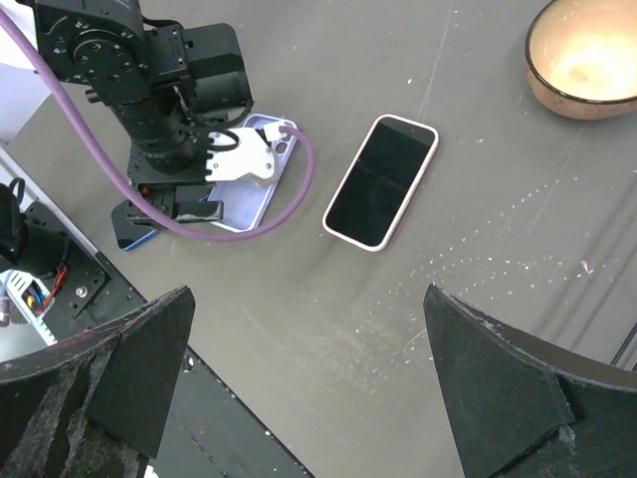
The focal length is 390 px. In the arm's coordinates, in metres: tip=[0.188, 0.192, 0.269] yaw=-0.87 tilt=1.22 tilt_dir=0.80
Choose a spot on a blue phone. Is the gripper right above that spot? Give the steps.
Blue phone: at (129, 235)
Where the gripper would land: (383, 346)
Offset right in the image ≈ -0.319 m
Offset up in the image ≈ 0.145 m
Image right, in the arm's axes = (cos(yaw), sin(yaw)) = (cos(-0.87), sin(-0.87)) = (0.645, -0.764)
Image up, in the arm's axes = (-sin(yaw), cos(yaw)) = (0.764, 0.645)
Move = offset right * image right + offset up * image up = -0.319 * (0.645, -0.764) + 0.145 * (0.764, 0.645) = (-0.095, 0.337) m
Goal = tip + move = (0.188, 0.192) + (-0.095, 0.337) = (0.093, 0.529) m
Distance to move = sqrt((-0.095)^2 + 0.337^2) = 0.350 m
Lined up (within 0.02 m)? 0.350 >= 0.02, so no
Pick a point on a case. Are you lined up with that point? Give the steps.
Case: at (249, 199)
Where the gripper would land: (383, 346)
Offset right in the image ≈ -0.151 m
Offset up in the image ≈ 0.175 m
Image right, in the arm's axes = (cos(yaw), sin(yaw)) = (cos(-0.87), sin(-0.87)) = (0.645, -0.764)
Image up, in the arm's axes = (-sin(yaw), cos(yaw)) = (0.764, 0.645)
Move = offset right * image right + offset up * image up = -0.151 * (0.645, -0.764) + 0.175 * (0.764, 0.645) = (0.036, 0.228) m
Goal = tip + move = (0.188, 0.192) + (0.036, 0.228) = (0.224, 0.420) m
Distance to move = sqrt(0.036^2 + 0.228^2) = 0.231 m
Lined up (within 0.02 m)? 0.231 >= 0.02, so no
